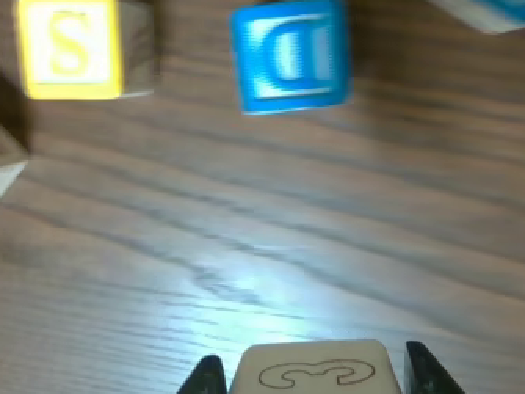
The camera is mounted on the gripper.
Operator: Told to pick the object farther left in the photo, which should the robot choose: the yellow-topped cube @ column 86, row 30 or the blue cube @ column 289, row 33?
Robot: the yellow-topped cube
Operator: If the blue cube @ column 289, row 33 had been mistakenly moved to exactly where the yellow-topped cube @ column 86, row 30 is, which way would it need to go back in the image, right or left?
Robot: right
